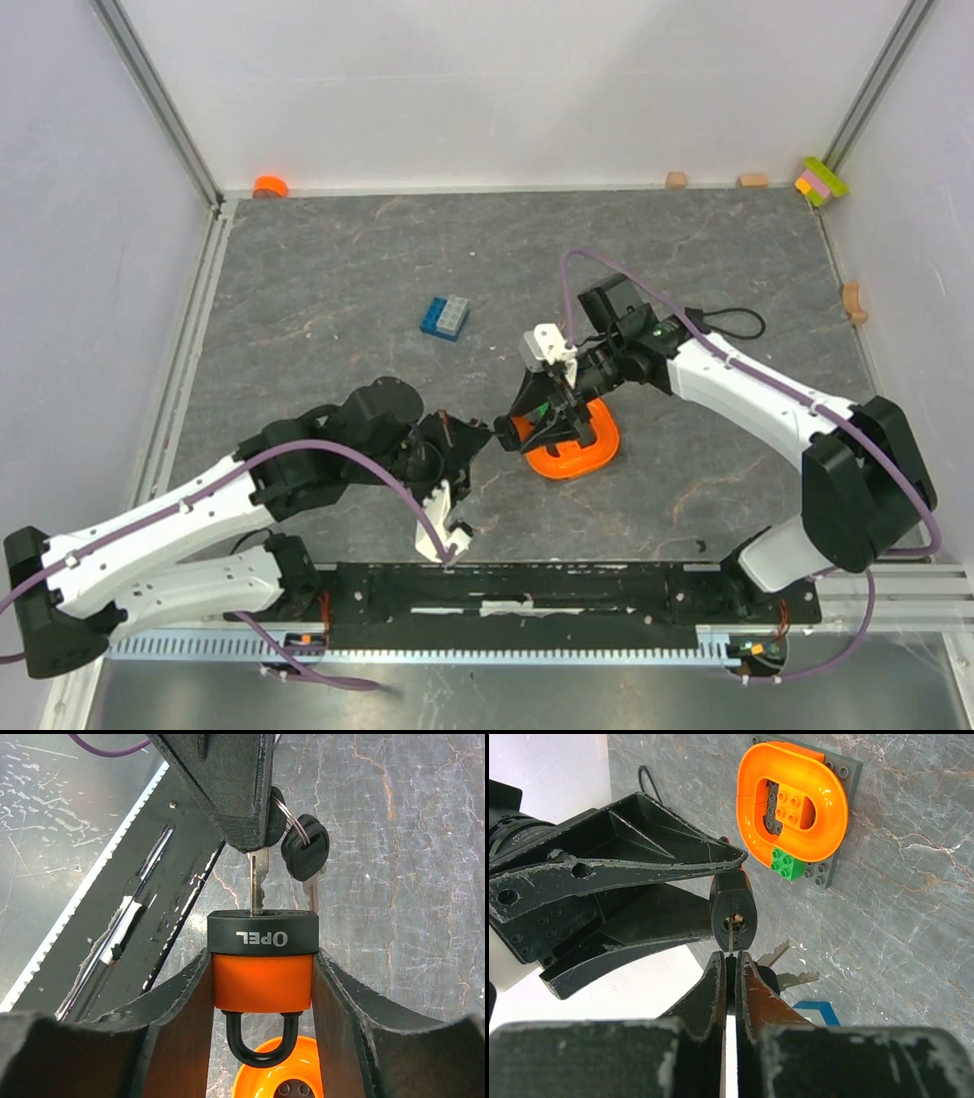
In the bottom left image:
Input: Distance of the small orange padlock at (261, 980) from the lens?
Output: 13.1 cm
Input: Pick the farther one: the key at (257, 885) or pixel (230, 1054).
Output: Pixel (230, 1054)
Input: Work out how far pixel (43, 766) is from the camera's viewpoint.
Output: 46.3 cm
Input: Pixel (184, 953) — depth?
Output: 33.1 cm
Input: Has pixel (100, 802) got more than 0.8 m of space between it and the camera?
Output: No
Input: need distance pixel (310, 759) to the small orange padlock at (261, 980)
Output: 36.4 cm
